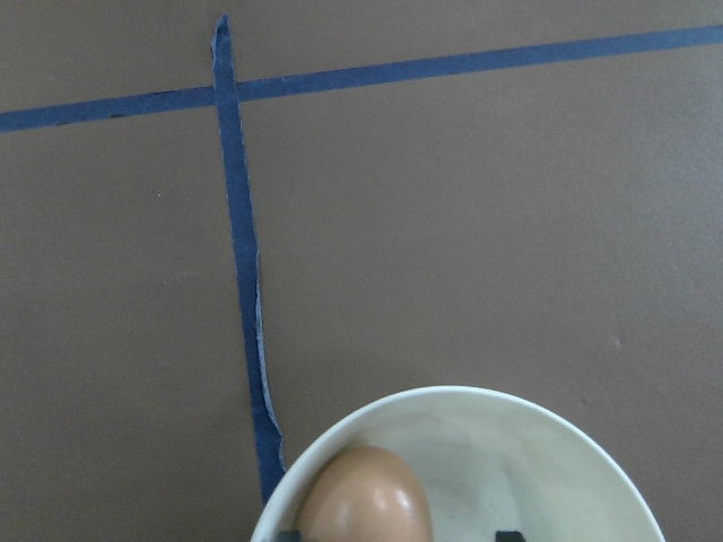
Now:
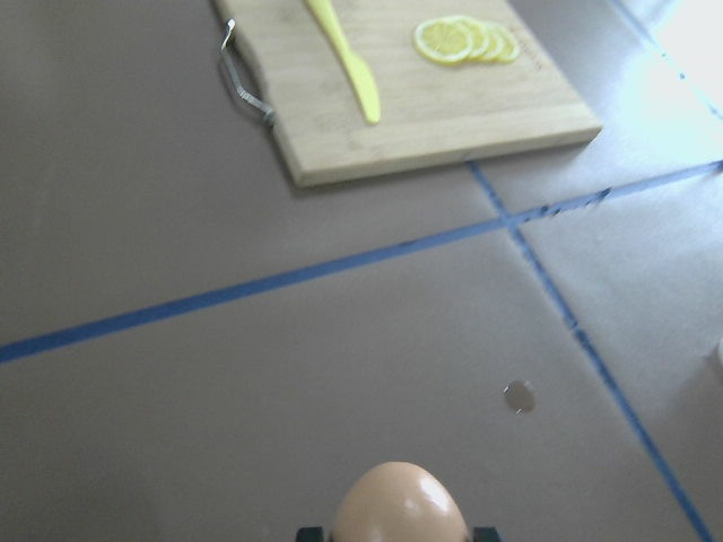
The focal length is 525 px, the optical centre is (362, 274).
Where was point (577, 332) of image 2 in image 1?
out of view
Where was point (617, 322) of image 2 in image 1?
out of view
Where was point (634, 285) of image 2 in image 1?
out of view
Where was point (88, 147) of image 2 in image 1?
out of view
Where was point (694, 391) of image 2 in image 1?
out of view
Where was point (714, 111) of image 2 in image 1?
out of view
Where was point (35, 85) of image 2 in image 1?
out of view
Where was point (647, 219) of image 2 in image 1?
out of view
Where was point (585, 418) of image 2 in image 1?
out of view
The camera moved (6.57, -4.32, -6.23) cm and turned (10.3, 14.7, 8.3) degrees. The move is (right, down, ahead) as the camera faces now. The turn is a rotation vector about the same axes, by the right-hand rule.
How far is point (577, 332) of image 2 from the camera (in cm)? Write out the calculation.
Match in image 1: out of view, so can't triangulate
Depth ≈ 36.0 cm
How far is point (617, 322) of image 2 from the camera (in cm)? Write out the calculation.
Match in image 1: out of view, so can't triangulate
Depth ≈ 37.3 cm
